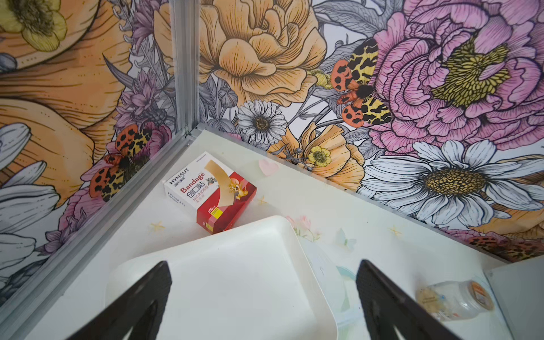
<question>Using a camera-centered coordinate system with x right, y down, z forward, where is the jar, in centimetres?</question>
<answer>(30.7, 21.0, 31.5)</answer>
